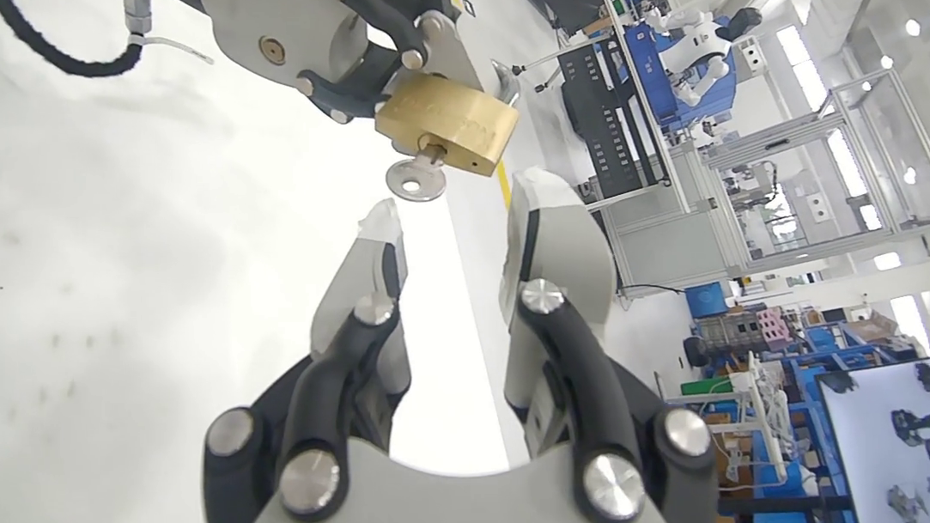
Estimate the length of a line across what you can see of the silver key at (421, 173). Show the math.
Real span ≈ 2.2 cm
Edges: (385, 175), (443, 173)
Span in pixels = √((443 - 385)² + (175 - 173)²) = 58 px
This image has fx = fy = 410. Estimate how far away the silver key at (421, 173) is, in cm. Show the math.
Distance from the camera = focal length × real span / span in pixels = 410 × 2.2 / 58 = 15.6 cm
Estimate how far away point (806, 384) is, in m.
3.125
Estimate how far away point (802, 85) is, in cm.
550.3
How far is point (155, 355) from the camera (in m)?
0.254
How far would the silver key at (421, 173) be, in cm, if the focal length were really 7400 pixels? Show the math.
Distance from the camera = focal length × real span / span in pixels = 7400 × 2.2 / 58 = 280.7 cm
